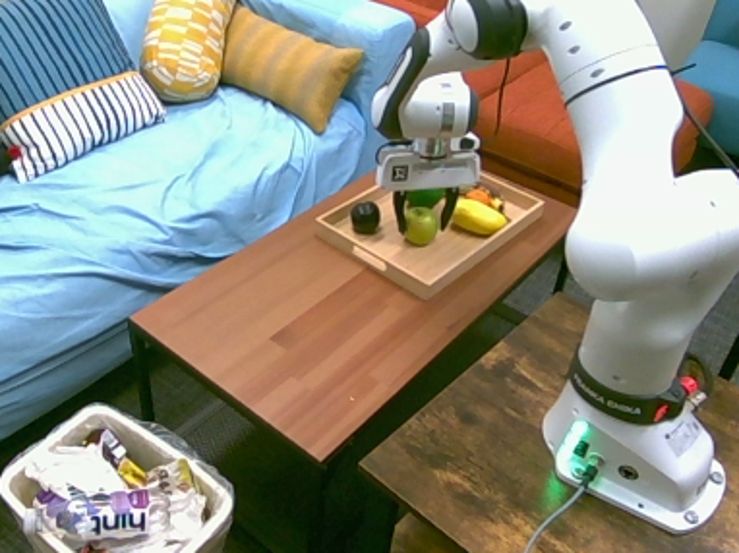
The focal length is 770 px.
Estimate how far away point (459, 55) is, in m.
1.119
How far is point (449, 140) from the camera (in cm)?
141.0
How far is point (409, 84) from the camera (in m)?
1.205
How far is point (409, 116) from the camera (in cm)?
127.7
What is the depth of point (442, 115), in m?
1.286
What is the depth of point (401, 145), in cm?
143.7
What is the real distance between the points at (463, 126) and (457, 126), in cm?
1.0
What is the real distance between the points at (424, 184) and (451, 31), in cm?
40.6
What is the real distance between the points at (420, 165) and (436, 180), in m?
0.046
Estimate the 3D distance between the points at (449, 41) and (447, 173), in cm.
38.9
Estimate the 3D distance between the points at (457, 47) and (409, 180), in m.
0.384
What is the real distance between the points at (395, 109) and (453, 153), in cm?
22.8
